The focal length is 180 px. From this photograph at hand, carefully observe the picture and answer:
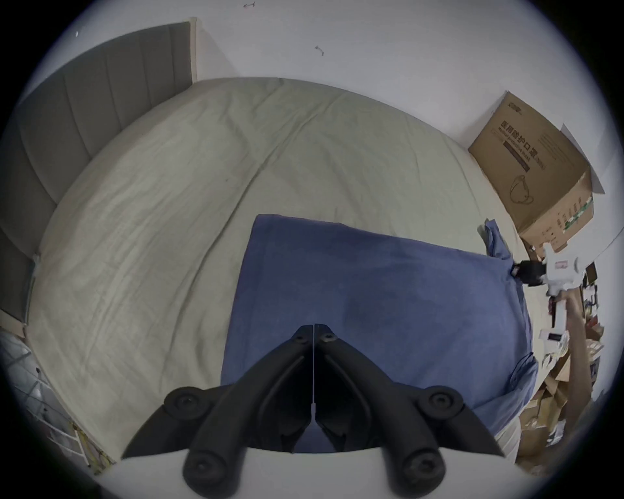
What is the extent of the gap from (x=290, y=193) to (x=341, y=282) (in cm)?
13.1

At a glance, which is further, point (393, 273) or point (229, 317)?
point (393, 273)

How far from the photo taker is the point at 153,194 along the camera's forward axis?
19.4 centimetres

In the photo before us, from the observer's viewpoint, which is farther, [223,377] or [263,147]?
[263,147]

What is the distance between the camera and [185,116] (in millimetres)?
309

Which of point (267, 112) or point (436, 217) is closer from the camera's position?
point (436, 217)

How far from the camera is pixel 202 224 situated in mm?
189

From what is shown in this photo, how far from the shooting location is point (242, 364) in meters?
0.134

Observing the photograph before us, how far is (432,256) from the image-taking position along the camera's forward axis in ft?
0.772

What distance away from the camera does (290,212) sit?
0.715 ft

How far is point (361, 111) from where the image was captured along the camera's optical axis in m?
0.468

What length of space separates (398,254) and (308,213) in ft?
0.412

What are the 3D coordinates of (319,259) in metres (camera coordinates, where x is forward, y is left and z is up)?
(0.194, -0.008, -0.010)

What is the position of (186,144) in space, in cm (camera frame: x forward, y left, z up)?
(25.3, 23.2, 19.5)

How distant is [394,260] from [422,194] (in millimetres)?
186

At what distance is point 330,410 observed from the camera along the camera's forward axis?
75 millimetres

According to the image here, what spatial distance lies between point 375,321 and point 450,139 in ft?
3.448

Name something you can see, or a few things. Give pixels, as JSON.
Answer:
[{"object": "grey padded headboard", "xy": [100, 101]}]
